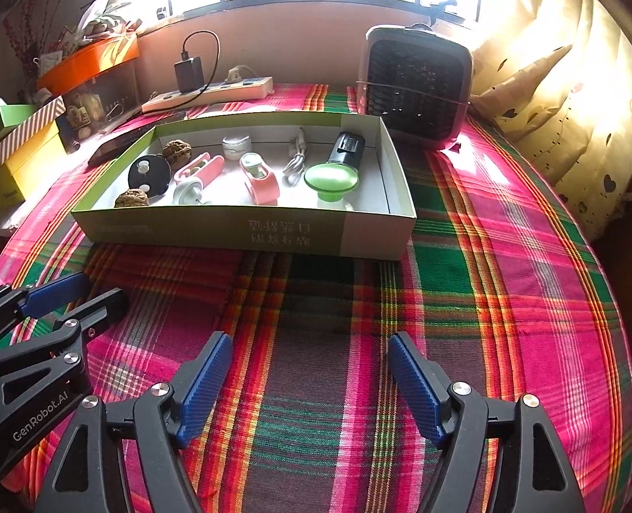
[request] Where in the image do you see the shallow green-and-white cardboard box, and how far from the camera (in millimetres)?
[reply] (241, 234), 141 millimeters
[request] What's the camera depth reading for the surface at (457, 83)?
[reply] 183 millimeters
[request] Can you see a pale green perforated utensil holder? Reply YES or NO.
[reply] NO
[request] Locate a small heater and estimate the distance from the camera (millimetres).
[reply] (417, 85), 201 millimeters
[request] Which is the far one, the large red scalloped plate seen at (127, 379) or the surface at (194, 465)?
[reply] not in this picture
